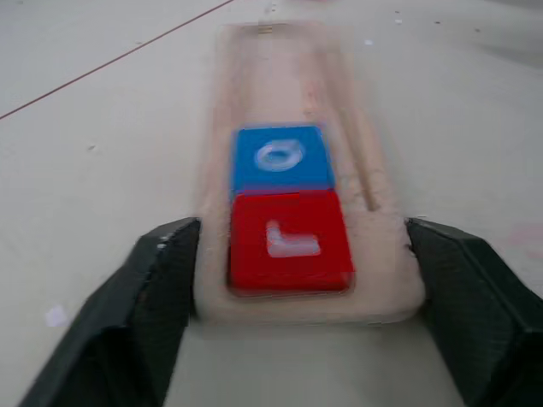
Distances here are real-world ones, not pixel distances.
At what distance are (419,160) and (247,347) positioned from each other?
8.2cm

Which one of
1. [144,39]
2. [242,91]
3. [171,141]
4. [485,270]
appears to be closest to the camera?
[485,270]

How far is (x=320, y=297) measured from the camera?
83 mm

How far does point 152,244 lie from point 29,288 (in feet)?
0.127

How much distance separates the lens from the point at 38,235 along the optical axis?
98 mm

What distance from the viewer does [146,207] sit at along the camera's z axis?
101 millimetres

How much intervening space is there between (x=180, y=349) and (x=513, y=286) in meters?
0.071

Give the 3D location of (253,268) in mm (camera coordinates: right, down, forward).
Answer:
(-5, 16, 81)

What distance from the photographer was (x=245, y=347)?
7.8 cm

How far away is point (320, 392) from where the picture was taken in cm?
7.1

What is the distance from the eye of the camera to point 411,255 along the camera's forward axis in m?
0.090

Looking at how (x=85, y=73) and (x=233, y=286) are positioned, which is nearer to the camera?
(x=233, y=286)

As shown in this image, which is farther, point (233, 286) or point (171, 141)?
point (171, 141)

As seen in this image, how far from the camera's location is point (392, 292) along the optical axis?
3.26 inches

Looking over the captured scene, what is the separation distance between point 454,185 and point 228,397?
3.54 inches

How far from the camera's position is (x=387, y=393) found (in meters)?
0.072

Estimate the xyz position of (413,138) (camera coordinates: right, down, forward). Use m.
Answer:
(0.051, -0.023, 0.121)

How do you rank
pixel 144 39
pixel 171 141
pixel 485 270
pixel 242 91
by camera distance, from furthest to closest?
pixel 144 39, pixel 242 91, pixel 171 141, pixel 485 270

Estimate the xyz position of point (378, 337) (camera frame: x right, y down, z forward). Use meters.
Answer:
(0.025, 0.032, 0.080)

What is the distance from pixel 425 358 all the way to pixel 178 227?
0.068 meters

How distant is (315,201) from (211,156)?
0.042 meters

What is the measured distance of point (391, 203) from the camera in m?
0.101
